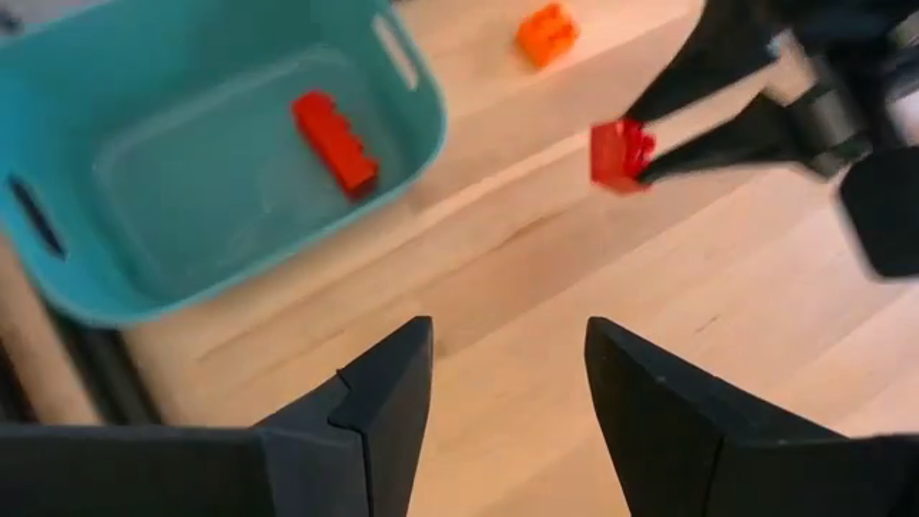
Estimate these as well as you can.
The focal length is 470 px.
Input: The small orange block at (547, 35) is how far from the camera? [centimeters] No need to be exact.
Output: approximately 33 cm
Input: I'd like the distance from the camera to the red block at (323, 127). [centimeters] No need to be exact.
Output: approximately 29 cm
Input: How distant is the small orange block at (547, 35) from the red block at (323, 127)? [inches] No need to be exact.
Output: approximately 7 in
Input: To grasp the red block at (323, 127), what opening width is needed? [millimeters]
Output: approximately 24 mm
